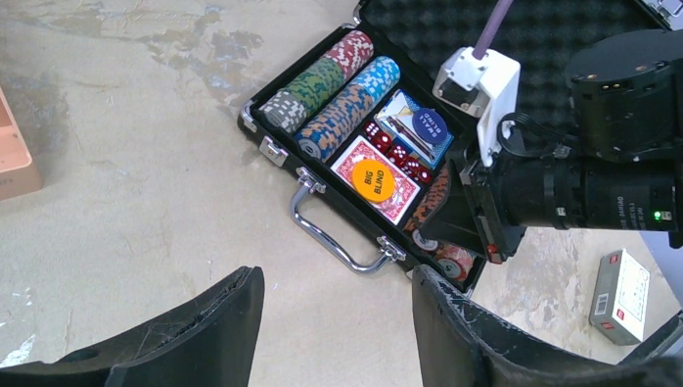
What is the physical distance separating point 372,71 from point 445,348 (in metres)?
0.427

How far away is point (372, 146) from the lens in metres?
0.463

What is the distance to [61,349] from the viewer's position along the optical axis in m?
0.305

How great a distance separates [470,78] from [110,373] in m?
0.262

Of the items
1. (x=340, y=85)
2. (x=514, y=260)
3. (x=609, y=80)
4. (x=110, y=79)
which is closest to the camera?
(x=609, y=80)

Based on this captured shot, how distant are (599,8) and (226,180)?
0.403 metres

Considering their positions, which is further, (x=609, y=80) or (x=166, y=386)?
(x=609, y=80)

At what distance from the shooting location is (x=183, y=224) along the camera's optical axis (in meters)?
0.375

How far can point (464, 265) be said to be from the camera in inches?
16.67

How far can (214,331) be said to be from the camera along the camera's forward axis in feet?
0.313

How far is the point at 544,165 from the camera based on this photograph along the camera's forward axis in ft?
0.906

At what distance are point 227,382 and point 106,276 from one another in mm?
278

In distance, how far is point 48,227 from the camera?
0.334m

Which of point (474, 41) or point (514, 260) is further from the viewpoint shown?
point (514, 260)

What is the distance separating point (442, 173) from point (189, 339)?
419 millimetres

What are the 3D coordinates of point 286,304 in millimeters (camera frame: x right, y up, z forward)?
(-50, -100, 382)

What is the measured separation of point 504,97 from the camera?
0.277 meters

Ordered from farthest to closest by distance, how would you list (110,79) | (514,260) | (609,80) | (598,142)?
(514,260) > (110,79) > (598,142) > (609,80)

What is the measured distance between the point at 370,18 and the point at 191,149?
0.886ft

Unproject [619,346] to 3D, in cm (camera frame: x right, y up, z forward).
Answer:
(36.4, -19.9, 52.4)

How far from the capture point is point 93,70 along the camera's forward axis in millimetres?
402

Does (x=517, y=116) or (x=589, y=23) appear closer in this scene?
(x=517, y=116)

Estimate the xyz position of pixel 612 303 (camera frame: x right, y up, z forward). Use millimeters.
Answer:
(341, -138, 508)
